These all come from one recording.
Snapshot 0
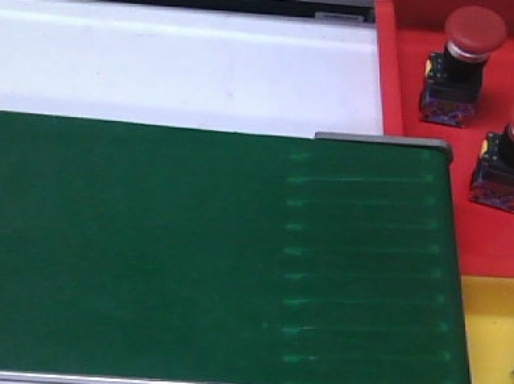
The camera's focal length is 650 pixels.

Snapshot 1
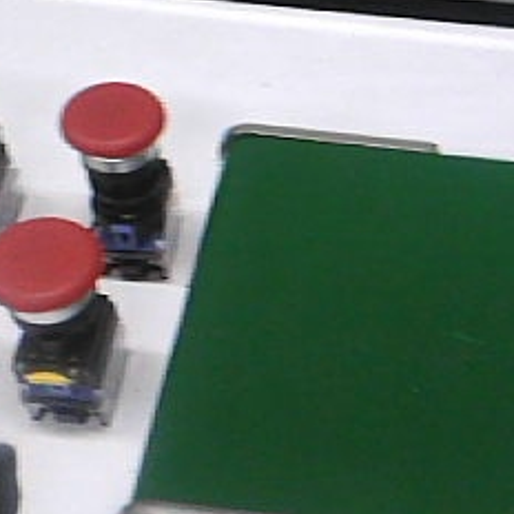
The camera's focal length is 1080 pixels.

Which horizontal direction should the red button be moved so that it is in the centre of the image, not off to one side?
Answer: right
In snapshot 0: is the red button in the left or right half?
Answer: right
